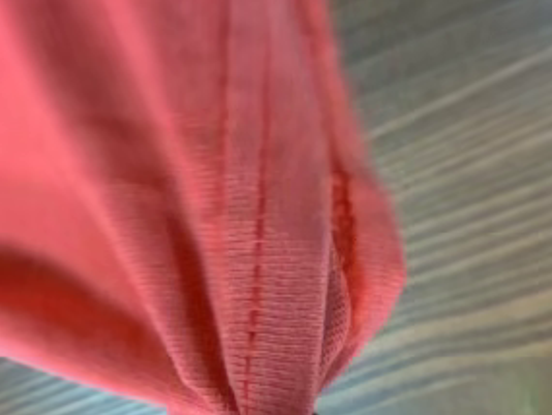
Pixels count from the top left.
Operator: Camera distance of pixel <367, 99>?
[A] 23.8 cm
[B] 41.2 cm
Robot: [A]
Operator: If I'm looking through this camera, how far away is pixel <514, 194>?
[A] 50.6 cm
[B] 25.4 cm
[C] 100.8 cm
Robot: [B]
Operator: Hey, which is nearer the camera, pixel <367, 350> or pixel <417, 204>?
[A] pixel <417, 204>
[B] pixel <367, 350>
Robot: [A]
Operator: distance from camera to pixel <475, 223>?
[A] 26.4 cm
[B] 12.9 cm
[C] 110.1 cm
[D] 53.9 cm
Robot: [A]
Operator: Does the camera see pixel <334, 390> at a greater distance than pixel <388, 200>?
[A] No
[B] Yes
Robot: [B]
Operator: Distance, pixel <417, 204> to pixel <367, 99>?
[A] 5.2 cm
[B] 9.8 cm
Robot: [A]
